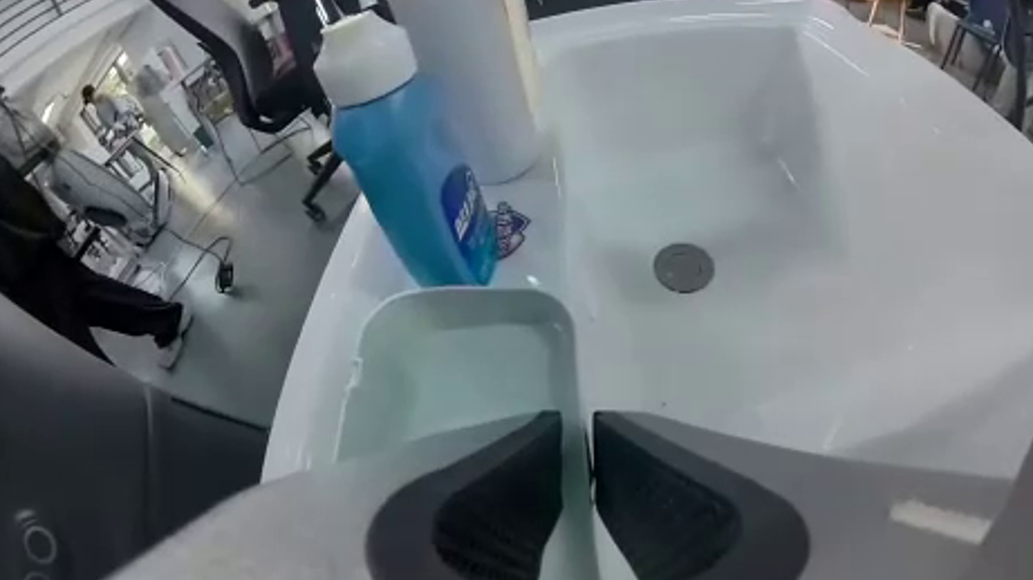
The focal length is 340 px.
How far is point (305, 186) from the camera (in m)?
1.272
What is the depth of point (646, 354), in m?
0.286
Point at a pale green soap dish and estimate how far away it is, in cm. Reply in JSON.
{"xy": [442, 381], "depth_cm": 12.0}
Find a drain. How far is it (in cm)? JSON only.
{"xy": [682, 269], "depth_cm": 33.0}
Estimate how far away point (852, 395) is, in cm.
22.6
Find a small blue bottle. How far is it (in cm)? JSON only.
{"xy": [397, 166], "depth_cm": 9.3}
